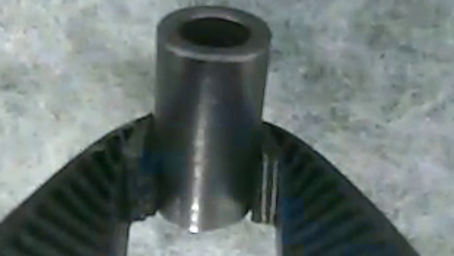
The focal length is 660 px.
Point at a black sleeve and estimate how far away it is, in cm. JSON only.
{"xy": [212, 107], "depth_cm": 10.7}
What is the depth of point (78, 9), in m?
0.134
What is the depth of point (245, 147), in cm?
11.3
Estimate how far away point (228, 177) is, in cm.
11.3
